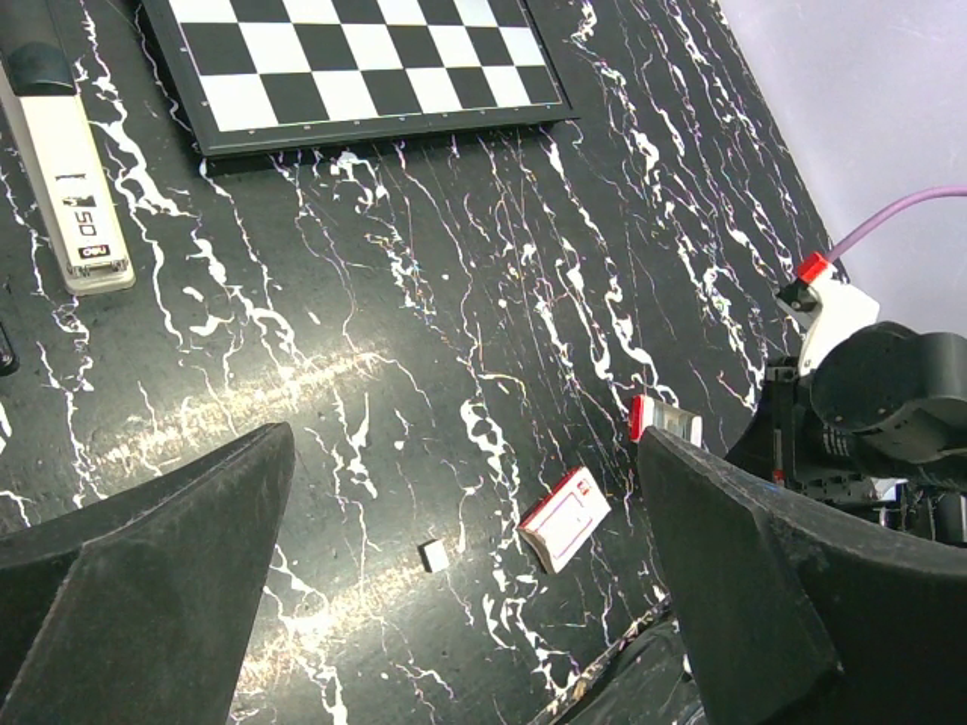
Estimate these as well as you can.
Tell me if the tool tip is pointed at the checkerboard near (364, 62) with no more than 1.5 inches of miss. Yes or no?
no
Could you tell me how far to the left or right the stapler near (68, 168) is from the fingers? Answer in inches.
left: 7.5 inches
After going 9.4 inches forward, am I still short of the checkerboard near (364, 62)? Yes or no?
yes
